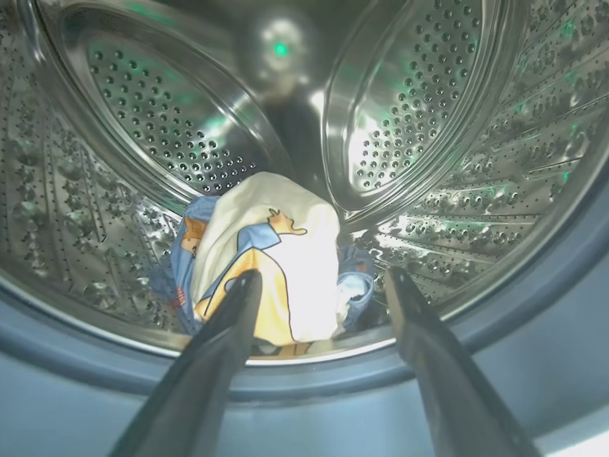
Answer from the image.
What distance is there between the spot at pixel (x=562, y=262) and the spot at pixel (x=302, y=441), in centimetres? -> 15.7 centimetres
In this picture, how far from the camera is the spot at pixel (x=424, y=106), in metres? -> 0.379 metres
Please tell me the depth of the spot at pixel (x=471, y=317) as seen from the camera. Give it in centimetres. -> 16.7 centimetres
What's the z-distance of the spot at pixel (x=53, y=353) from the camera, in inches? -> 6.6 inches
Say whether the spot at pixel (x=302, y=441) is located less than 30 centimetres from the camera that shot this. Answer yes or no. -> yes
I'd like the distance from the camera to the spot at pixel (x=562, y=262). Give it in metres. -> 0.127 metres
